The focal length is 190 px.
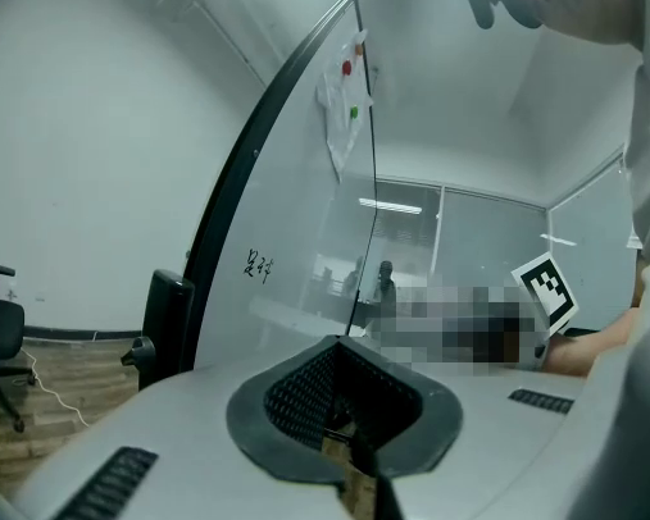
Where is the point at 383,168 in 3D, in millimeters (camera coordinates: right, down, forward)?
(672, -1043, 1994)

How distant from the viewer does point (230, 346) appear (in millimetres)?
181

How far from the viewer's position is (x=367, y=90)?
16.25 inches

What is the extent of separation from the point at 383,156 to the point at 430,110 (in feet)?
3.25

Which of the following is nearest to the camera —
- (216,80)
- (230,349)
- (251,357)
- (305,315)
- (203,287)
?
(203,287)

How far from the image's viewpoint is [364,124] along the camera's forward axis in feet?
1.54

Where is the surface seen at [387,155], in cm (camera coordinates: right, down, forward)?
(73.4, -122.1, 199.9)

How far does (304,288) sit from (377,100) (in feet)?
9.63

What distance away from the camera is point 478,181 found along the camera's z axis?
1641mm

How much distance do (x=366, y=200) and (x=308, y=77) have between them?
2.069 feet

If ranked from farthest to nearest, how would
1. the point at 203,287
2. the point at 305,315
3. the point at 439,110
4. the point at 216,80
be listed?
1. the point at 439,110
2. the point at 216,80
3. the point at 305,315
4. the point at 203,287

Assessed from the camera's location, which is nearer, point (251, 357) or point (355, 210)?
point (251, 357)

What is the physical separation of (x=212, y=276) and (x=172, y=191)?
204.5 cm

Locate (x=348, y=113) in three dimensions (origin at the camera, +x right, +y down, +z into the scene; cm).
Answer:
(4.5, -29.8, 32.7)

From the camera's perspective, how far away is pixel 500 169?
1.56 meters

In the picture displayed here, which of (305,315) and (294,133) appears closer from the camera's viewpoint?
(294,133)

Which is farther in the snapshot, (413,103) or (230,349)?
(413,103)

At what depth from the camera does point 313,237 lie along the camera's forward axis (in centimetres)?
32.6

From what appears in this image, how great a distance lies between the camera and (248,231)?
6.73 inches

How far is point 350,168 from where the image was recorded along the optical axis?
440 millimetres

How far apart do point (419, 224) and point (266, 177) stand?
1961 millimetres

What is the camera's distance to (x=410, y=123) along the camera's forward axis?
6.396 feet

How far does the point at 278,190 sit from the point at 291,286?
0.15 metres
